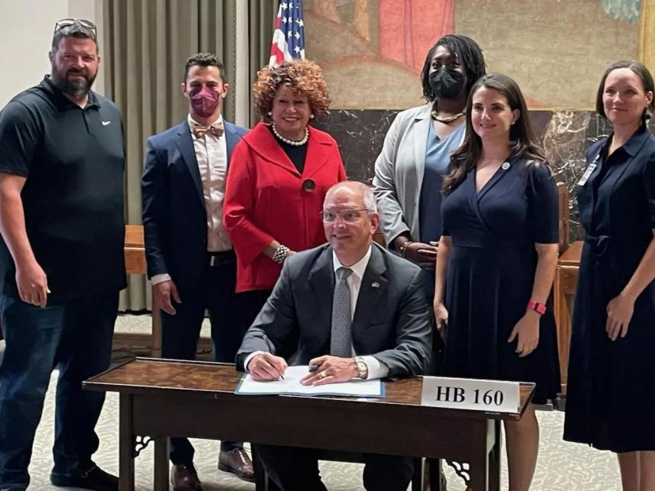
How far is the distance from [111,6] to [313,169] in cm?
394

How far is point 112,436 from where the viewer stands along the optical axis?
4069 mm

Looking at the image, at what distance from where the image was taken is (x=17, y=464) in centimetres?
311

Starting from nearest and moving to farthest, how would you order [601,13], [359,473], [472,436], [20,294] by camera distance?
[472,436], [20,294], [359,473], [601,13]

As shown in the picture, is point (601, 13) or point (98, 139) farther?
point (601, 13)

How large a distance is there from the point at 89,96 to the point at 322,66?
3.48 metres

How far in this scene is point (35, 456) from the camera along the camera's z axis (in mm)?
3783

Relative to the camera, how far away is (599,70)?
5993mm

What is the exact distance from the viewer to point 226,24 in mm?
6363

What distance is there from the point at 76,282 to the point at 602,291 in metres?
1.75

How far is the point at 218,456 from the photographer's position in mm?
3769

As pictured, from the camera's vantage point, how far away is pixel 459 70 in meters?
3.03

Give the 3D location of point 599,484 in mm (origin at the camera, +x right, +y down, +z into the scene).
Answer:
(1070, 938, 3506)

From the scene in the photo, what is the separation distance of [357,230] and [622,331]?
2.77ft

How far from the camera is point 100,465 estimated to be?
12.1ft

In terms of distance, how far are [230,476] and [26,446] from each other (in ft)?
2.67

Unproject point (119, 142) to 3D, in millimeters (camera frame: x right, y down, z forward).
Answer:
(-755, -375, 3254)

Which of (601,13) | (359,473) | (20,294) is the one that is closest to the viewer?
(20,294)

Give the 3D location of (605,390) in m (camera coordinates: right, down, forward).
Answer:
(0.85, 0.44, 2.72)

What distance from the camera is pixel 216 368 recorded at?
2676mm

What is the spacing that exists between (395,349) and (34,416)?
136 centimetres

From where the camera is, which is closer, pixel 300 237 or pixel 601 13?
pixel 300 237

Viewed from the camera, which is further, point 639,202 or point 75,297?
point 75,297
